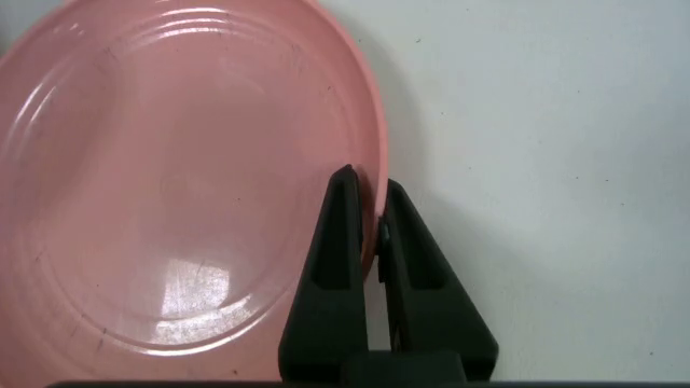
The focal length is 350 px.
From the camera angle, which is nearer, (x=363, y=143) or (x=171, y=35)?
(x=363, y=143)

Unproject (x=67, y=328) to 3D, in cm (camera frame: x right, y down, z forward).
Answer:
(-10.9, 5.3, 13.8)

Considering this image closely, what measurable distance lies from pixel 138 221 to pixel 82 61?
8.5cm

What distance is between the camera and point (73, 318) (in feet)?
0.457

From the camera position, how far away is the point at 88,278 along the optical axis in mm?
145

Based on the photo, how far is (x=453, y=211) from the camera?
142 millimetres

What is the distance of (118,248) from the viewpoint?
14.7cm

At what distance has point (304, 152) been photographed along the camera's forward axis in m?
0.146

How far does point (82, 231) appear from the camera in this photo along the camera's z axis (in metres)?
0.151

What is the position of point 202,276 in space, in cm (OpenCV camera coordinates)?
(-5.6, 3.3, 14.0)

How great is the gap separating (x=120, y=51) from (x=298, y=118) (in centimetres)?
9.6

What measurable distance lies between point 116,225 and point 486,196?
156mm

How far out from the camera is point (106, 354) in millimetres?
134

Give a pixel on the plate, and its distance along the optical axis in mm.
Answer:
[184,184], 151 mm

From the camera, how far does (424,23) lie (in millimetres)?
165

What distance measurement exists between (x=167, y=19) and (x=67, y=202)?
0.095 meters
